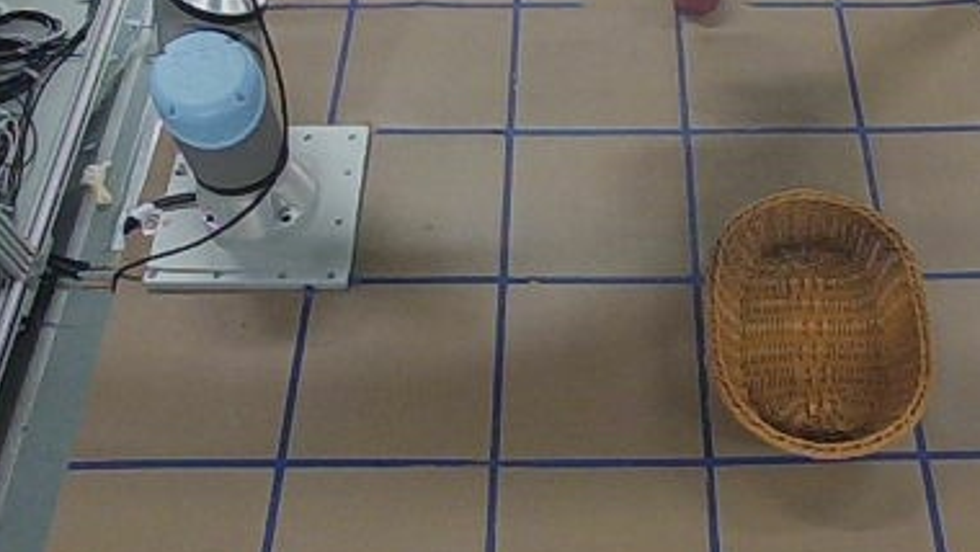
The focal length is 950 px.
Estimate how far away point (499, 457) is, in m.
1.06
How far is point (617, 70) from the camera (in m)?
1.35
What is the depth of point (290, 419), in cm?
108.9
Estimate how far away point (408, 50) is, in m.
1.37
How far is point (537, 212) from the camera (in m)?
1.23
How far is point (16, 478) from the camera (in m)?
1.91
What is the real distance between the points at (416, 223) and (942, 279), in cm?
66.5
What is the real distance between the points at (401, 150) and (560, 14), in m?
0.33
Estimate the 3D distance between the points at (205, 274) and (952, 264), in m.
0.93
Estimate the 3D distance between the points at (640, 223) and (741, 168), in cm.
16.2
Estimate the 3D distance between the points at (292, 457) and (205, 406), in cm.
12.6
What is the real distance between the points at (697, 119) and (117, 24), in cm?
171.8
